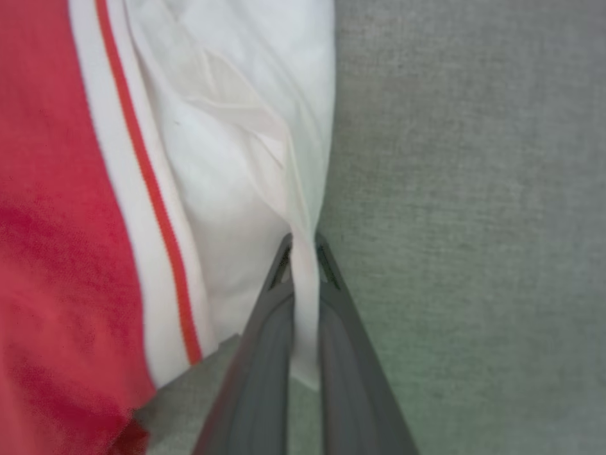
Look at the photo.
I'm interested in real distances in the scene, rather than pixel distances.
spatial distance point (220,83) to point (177,241): 4.6 cm
Euclidean distance point (437,368) to point (503,307): 2.9 cm
measured depth of point (533,305): 10.2 cm
